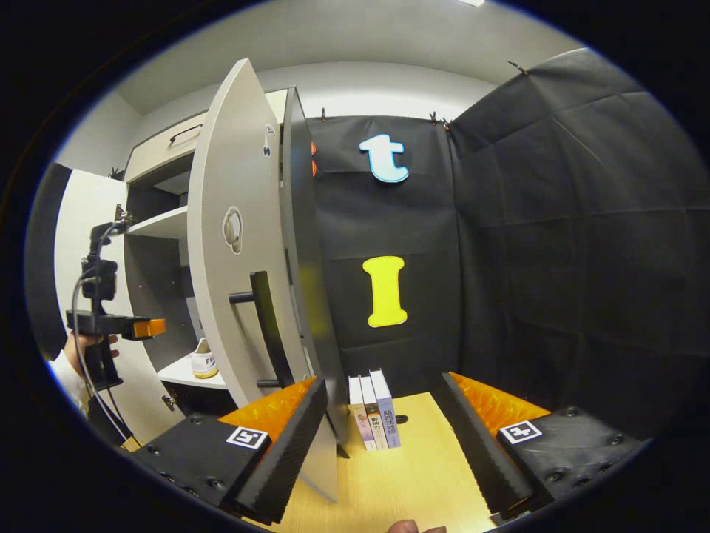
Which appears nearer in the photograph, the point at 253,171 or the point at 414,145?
the point at 253,171

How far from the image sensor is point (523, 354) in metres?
0.645

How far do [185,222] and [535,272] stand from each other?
1039 mm

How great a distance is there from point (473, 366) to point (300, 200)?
1.082m

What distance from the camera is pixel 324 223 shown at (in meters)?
0.937

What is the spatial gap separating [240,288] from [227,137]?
0.177 meters

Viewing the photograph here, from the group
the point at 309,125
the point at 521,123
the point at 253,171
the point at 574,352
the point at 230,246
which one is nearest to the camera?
the point at 230,246

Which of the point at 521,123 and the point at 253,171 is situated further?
the point at 521,123

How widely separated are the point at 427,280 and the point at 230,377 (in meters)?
0.945

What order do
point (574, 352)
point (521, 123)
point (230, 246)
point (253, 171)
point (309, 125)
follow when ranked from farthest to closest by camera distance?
point (309, 125) → point (521, 123) → point (574, 352) → point (253, 171) → point (230, 246)

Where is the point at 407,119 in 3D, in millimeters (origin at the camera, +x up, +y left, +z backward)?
(869, -250, -994)

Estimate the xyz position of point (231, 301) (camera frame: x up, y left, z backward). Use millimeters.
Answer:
(-33, 107, -184)

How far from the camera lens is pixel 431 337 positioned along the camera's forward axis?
101.2 centimetres

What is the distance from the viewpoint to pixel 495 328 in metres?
0.817

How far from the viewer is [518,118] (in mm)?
522

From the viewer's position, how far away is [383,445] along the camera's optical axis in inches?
19.60

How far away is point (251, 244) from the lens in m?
0.256

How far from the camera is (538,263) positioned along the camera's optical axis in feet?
1.922

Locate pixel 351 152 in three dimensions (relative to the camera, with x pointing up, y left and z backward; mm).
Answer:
(575, 26, -947)

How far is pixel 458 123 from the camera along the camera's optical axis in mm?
899

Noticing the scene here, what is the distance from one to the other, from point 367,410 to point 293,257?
442 millimetres

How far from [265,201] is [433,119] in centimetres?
117.8

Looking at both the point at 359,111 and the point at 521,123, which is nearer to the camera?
the point at 521,123
